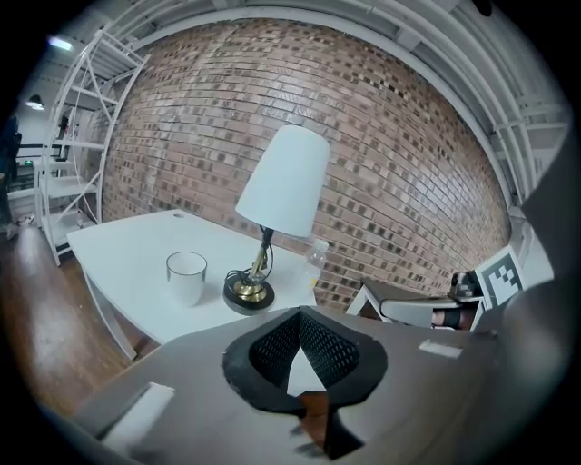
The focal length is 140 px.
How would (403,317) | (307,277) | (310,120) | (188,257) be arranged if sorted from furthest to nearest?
(310,120), (307,277), (188,257), (403,317)

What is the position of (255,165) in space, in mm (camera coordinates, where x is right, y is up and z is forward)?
(-188, 338, 627)

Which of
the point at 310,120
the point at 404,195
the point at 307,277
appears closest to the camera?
the point at 307,277

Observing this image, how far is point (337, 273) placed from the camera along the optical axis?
771 millimetres

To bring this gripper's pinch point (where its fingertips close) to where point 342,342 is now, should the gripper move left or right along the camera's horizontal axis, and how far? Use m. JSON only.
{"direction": "right", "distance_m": 0.018}

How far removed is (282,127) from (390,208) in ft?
2.443

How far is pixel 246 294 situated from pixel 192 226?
1.571 ft

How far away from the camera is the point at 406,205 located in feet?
2.199

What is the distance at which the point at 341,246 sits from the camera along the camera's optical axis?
73.1 centimetres

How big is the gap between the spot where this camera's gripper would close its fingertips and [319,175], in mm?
183

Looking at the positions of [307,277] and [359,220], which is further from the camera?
[359,220]

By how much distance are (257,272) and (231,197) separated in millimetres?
518

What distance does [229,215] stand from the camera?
0.686 meters

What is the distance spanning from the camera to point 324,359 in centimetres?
6.9

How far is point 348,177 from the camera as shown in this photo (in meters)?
0.641

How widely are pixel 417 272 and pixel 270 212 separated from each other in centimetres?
115.4

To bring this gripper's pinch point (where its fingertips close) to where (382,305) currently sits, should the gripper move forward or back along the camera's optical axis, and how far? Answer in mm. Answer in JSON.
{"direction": "forward", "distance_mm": 35}

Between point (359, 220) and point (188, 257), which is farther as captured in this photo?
point (359, 220)

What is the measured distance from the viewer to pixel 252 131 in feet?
1.909

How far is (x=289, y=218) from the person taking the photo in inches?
7.95

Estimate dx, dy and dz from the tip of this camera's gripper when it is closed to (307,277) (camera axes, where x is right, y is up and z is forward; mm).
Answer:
(29, -63, 241)

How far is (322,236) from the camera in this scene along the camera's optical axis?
2.351 feet

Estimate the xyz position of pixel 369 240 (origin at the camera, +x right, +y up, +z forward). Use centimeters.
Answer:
(43.6, -3.8, 72.2)

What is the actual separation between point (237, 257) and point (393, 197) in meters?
0.845

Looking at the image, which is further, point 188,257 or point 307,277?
point 307,277

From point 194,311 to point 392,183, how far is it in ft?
3.171

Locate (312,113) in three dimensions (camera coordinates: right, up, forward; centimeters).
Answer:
(9.8, 61.3, 55.9)
